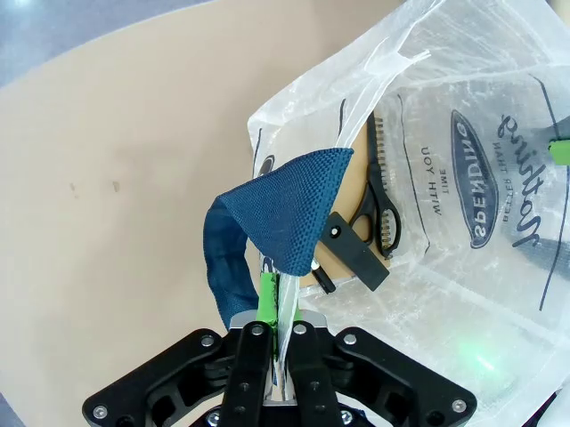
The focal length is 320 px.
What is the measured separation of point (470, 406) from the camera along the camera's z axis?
7.2 cm

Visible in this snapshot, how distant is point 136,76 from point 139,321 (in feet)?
0.980

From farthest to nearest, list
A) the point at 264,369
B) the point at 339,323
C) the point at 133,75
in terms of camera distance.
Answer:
the point at 133,75 → the point at 339,323 → the point at 264,369

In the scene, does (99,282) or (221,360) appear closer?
(221,360)

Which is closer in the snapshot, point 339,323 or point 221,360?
point 221,360

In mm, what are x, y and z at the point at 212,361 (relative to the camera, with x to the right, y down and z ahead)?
(-27, 46, 102)

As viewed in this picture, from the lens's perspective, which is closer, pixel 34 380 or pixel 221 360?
pixel 221 360

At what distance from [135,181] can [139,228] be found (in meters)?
0.054

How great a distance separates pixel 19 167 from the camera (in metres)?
0.299

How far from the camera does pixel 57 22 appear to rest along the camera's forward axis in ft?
0.926

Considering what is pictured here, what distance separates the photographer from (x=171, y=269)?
36.1cm

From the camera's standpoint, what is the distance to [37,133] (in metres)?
0.301

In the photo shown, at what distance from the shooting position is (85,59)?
304 mm

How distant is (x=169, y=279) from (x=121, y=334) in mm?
102

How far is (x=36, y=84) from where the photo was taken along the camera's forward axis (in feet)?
0.954

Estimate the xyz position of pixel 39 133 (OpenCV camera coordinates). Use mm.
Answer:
(-314, -119, 302)

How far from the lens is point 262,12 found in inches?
13.63

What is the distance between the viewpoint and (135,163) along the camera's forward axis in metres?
0.338

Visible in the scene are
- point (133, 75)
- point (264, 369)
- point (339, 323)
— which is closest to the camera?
point (264, 369)

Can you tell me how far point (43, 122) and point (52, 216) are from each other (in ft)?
0.396

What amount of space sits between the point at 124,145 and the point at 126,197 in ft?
0.200

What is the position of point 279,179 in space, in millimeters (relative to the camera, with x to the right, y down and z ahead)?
(-4, -18, 114)

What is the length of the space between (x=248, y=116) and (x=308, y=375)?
0.331 m
